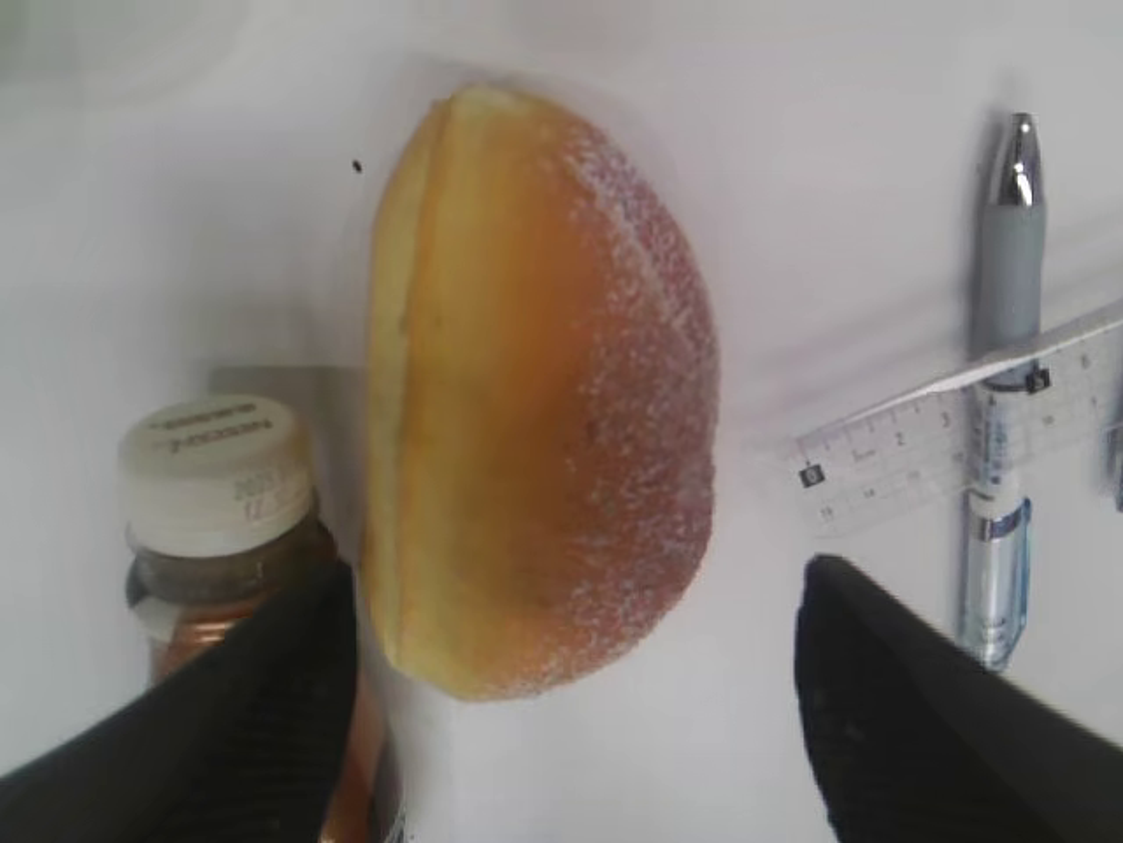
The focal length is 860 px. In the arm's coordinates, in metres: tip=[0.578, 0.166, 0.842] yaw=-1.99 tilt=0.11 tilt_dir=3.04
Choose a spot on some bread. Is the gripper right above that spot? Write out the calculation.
Bread: pixel (544, 350)
Spot straight below the gripper: (575, 556)
Offset right in the picture ≈ -0.005 m
Offset up in the picture ≈ 0.033 m
Picture right, in the arm's axes = (cos(yaw), sin(yaw)) = (cos(-1.99), sin(-1.99)) = (-0.407, -0.913)
Picture up, in the arm's axes = (-sin(yaw), cos(yaw)) = (0.913, -0.407)
Move = offset right × picture right + offset up × picture up = -0.005 × (-0.407, -0.913) + 0.033 × (0.913, -0.407) = (0.032, -0.009) m
Goal = tip + move = (0.578, 0.166) + (0.032, -0.009) = (0.610, 0.157) m
Distance to move = √(0.032² + (-0.009)²) = 0.033 m
Lined up (within 0.02 m)? 0.033 ≥ 0.02, so no
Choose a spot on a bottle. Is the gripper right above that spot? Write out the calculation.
Bottle: pixel (216, 469)
Spot straight below the gripper: (575, 556)
Offset right in the picture ≈ -0.059 m
Offset up in the picture ≈ 0.005 m
Picture right, in the arm's axes = (cos(yaw), sin(yaw)) = (cos(-1.99), sin(-1.99)) = (-0.407, -0.913)
Picture up, in the arm's axes = (-sin(yaw), cos(yaw)) = (0.913, -0.407)
Move = offset right × picture right + offset up × picture up = -0.059 × (-0.407, -0.913) + 0.005 × (0.913, -0.407) = (0.029, 0.052) m
Goal = tip + move = (0.578, 0.166) + (0.029, 0.052) = (0.607, 0.218) m
Distance to move = √(0.029² + 0.052²) = 0.060 m
Lined up (within 0.02 m)? 0.060 ≥ 0.02, so no
